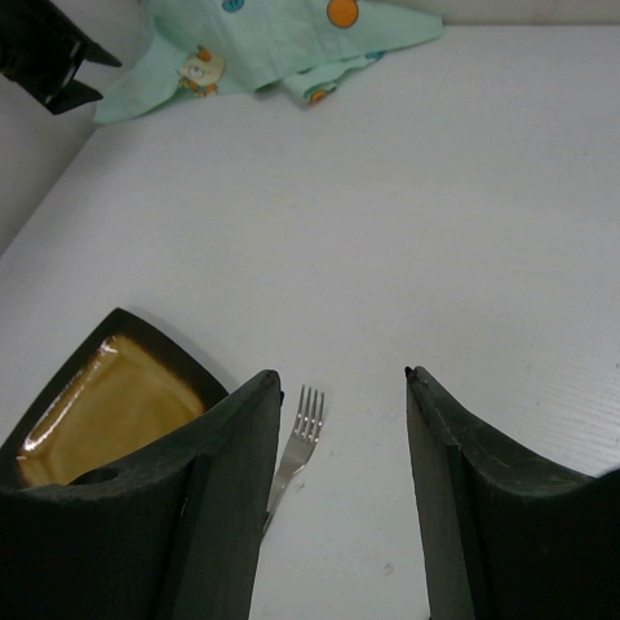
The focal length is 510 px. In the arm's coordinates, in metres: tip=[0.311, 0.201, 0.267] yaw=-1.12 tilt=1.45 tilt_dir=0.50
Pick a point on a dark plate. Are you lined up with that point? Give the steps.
Dark plate: at (120, 323)
Going straight down, the gripper lands at: (469, 522)
Gap right in the picture ~ -0.315 m
Gap up in the picture ~ 0.198 m
Picture right, in the arm's axes = (cos(yaw), sin(yaw)) = (cos(-1.12), sin(-1.12)) = (0.436, -0.900)
Picture up, in the arm's axes = (-sin(yaw), cos(yaw)) = (0.900, 0.436)
Move = gap right * picture right + gap up * picture up = -0.315 * (0.436, -0.900) + 0.198 * (0.900, 0.436) = (0.041, 0.370) m
New position = tip + move = (0.311, 0.201) + (0.041, 0.370) = (0.352, 0.571) m
Distance to move = sqrt(0.041**2 + 0.370**2) = 0.372 m
Lined up (within 0.02 m)? 0.372 >= 0.02, so no
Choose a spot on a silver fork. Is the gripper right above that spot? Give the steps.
Silver fork: at (304, 435)
Going straight down, the gripper lands at: (469, 522)
Gap right in the picture ~ -0.123 m
Gap up in the picture ~ 0.072 m
Picture right, in the arm's axes = (cos(yaw), sin(yaw)) = (cos(-1.12), sin(-1.12)) = (0.436, -0.900)
Picture up, in the arm's axes = (-sin(yaw), cos(yaw)) = (0.900, 0.436)
Move = gap right * picture right + gap up * picture up = -0.123 * (0.436, -0.900) + 0.072 * (0.900, 0.436) = (0.011, 0.142) m
New position = tip + move = (0.311, 0.201) + (0.011, 0.142) = (0.322, 0.343) m
Distance to move = sqrt(0.011**2 + 0.142**2) = 0.142 m
Lined up (within 0.02 m)? 0.142 >= 0.02, so no
